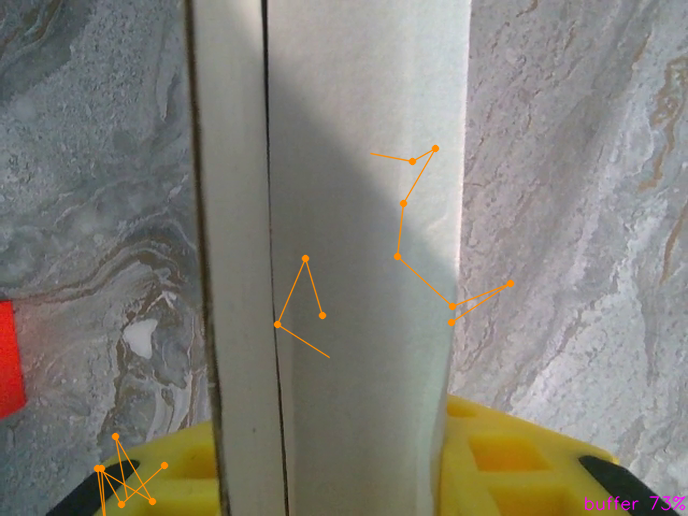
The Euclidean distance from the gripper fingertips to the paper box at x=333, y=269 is 0.05 meters.
